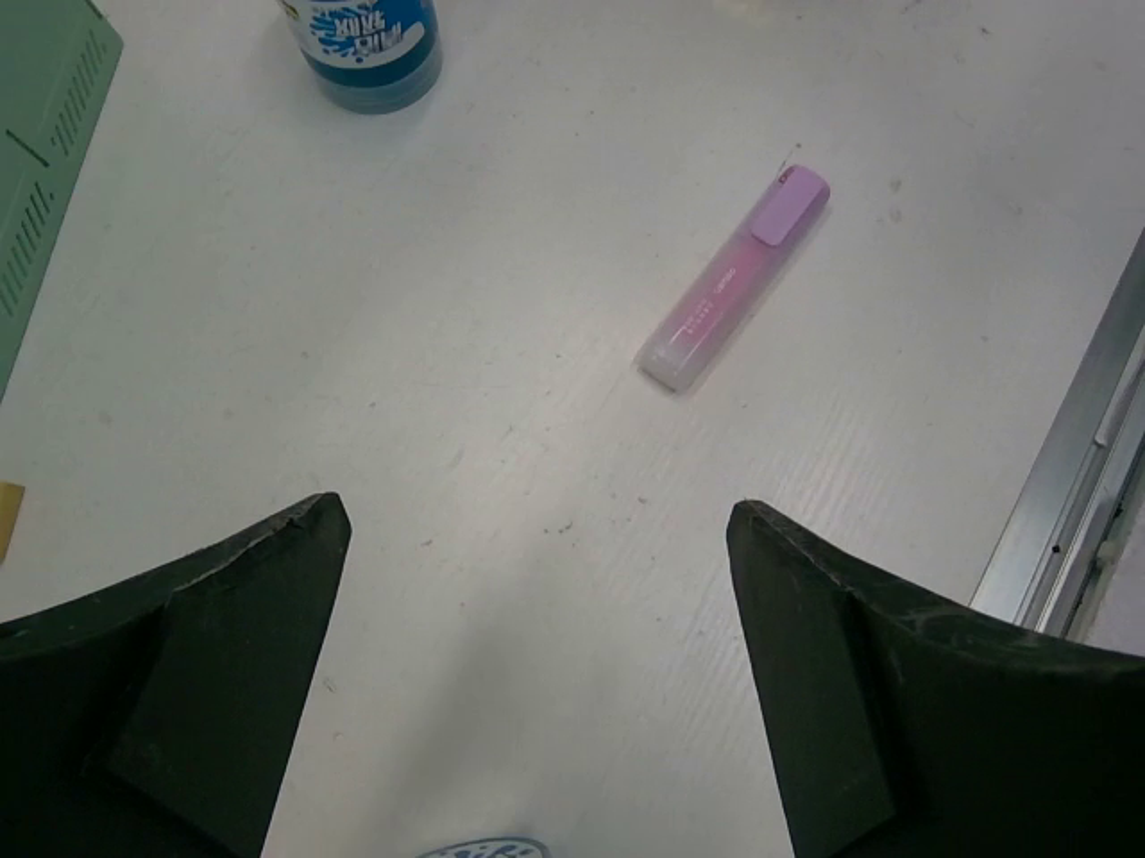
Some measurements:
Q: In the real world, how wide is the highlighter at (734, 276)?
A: 2.8cm
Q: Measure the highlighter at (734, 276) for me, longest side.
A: 11.6cm
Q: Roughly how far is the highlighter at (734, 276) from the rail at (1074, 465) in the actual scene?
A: 16.4cm
